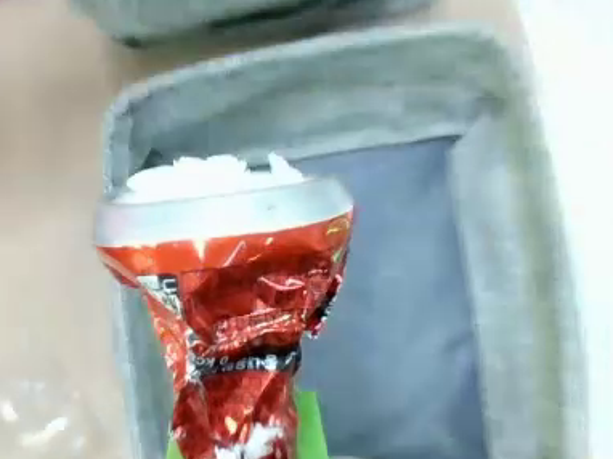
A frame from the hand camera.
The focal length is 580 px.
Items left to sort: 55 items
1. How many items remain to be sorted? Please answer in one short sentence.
There are 55 items left to sort.
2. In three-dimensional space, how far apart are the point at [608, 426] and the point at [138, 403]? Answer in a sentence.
A straight line from the point at [608, 426] to the point at [138, 403] would be 40.2 cm long.
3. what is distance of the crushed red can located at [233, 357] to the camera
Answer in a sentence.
The photo places the crushed red can located at [233, 357] at a depth of 10.7 cm.
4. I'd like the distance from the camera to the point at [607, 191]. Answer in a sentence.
As far as I can tell, the point at [607, 191] is 47.7 cm from the camera.
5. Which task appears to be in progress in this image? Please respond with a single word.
Sorting
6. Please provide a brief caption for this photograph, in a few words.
Crushed red can above a grey fabric bin
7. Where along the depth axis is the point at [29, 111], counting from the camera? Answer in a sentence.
Relative to the camera, the point at [29, 111] sits at a depth of 38.6 cm.
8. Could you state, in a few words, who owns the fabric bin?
The photo cannot show that.
